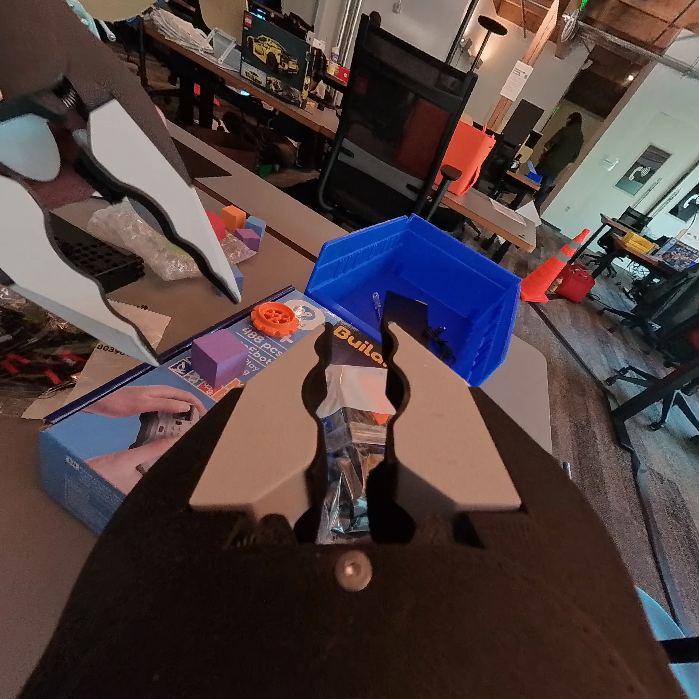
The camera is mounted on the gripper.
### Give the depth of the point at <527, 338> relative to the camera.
About 236.5 centimetres.

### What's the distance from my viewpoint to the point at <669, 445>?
It's about 195.2 centimetres away.

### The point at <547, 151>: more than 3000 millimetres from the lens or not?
Yes

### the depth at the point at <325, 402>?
20.2 centimetres or so.

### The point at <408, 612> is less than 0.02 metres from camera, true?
No

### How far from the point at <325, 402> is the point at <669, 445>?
About 278.9 centimetres.

